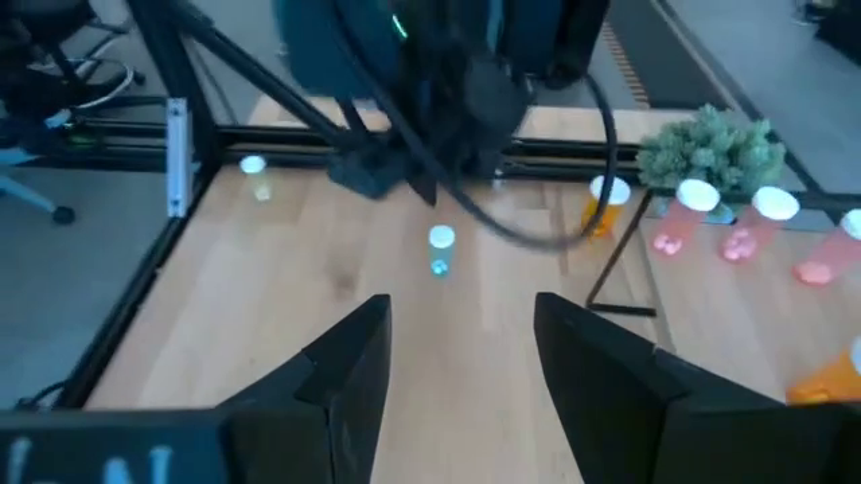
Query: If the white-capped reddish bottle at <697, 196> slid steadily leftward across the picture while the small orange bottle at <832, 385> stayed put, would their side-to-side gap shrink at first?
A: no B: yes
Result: A
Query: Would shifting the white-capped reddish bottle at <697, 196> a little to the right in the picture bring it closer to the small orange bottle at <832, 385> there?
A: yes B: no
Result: A
